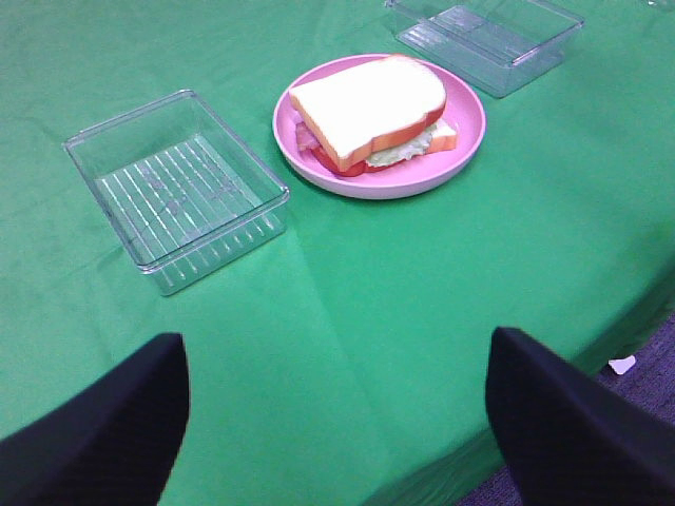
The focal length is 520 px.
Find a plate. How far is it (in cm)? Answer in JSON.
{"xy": [418, 174], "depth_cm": 50.1}
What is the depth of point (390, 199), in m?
0.489
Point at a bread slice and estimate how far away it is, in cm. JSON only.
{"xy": [369, 108], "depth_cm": 49.1}
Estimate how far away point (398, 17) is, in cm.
64.5
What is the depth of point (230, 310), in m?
0.417
